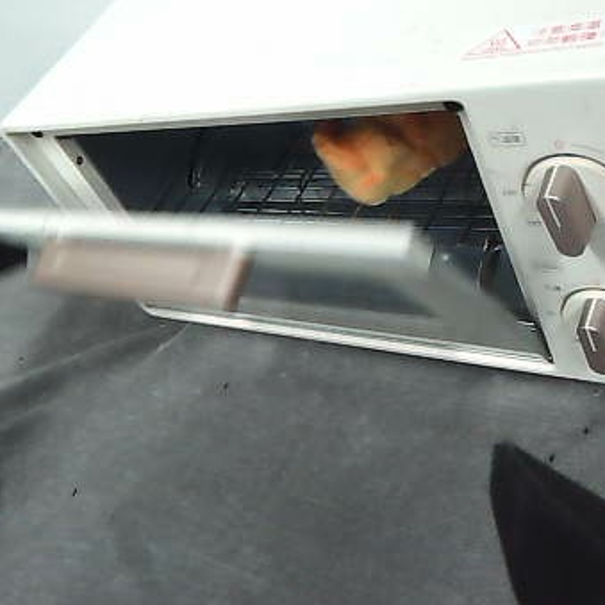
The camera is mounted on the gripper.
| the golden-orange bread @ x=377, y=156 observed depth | 37.8 cm |
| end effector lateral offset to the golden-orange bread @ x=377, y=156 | right 6.3 cm |
